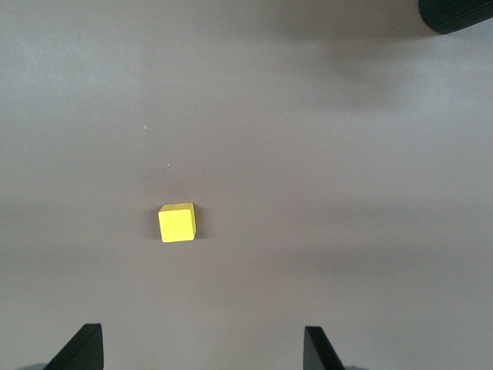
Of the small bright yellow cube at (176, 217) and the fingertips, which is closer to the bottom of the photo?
the fingertips
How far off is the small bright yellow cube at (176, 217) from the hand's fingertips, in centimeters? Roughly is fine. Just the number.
36
